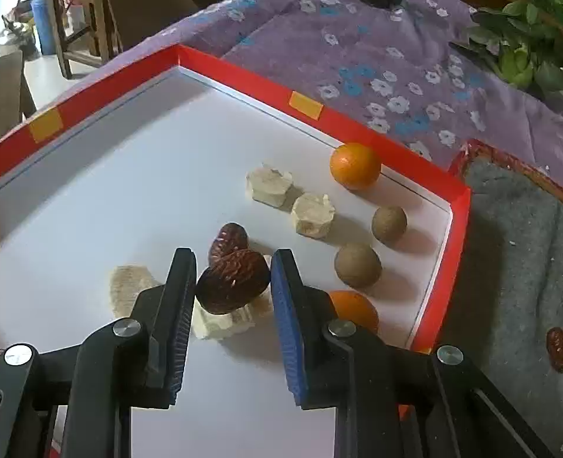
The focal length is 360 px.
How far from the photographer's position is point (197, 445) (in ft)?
0.454

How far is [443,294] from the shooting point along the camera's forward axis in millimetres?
184

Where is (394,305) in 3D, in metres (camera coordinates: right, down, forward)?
(0.065, 0.045, 0.197)

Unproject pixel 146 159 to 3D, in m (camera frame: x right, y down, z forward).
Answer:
(-0.087, -0.044, 0.219)

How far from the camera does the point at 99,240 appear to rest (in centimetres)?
18.2

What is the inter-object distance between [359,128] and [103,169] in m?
0.176

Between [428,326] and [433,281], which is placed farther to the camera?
[433,281]

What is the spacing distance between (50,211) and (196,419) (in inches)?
5.63

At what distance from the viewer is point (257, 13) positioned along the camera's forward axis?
1.184 feet

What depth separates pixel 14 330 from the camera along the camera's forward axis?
0.465ft

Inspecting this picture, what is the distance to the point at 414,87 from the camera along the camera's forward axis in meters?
0.344

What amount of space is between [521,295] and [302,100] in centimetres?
22.1

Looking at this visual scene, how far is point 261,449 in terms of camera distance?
0.470ft

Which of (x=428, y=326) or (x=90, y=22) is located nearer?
(x=428, y=326)

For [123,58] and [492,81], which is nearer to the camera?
[123,58]

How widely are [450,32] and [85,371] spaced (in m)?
0.597

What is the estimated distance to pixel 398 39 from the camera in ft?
1.317
